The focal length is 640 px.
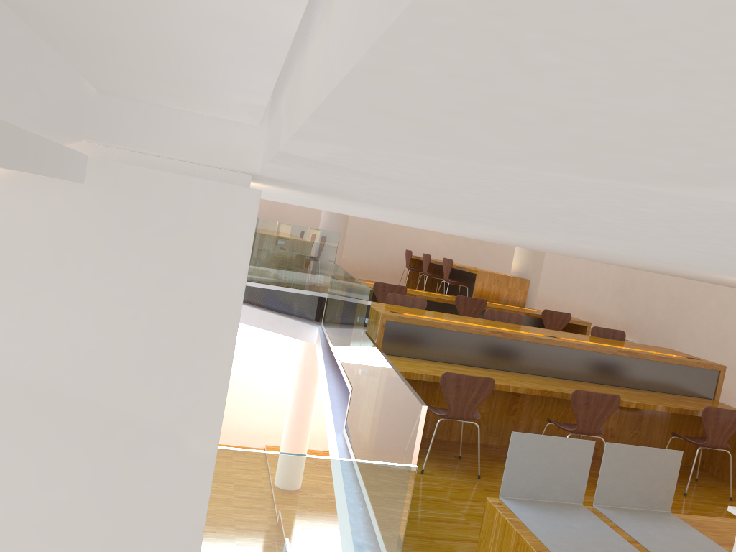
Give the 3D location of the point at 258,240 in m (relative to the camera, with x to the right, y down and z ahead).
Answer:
(-1.32, -0.43, 7.65)

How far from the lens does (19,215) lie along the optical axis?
1.15 m

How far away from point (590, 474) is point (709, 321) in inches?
155

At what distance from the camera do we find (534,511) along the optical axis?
3.00 meters

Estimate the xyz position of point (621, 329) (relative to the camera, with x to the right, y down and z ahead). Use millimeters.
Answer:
(3723, 787, 9366)

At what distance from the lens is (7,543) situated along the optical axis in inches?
47.4

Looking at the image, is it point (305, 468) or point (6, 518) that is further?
point (305, 468)

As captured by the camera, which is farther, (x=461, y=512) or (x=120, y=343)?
(x=461, y=512)

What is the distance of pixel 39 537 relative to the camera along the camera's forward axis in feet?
3.98

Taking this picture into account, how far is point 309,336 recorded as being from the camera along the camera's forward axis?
26.0 ft

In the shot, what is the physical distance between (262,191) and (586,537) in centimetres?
208

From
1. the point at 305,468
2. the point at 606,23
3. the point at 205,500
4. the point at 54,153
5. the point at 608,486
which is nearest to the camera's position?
the point at 606,23

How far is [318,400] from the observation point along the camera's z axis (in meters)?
11.9

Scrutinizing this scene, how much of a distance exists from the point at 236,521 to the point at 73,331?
1793 mm

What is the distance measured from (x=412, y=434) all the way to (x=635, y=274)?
7.33 metres

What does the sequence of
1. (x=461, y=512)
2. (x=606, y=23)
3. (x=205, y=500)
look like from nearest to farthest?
(x=606, y=23) → (x=205, y=500) → (x=461, y=512)

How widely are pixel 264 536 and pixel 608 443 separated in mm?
1737

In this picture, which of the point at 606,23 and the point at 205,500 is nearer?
the point at 606,23

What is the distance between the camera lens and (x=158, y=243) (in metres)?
1.21

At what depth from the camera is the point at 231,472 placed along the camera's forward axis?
2691 millimetres

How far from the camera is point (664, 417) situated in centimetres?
547

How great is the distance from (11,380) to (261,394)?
10.7m

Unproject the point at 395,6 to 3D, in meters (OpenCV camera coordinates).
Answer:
(0.01, -0.10, 0.24)
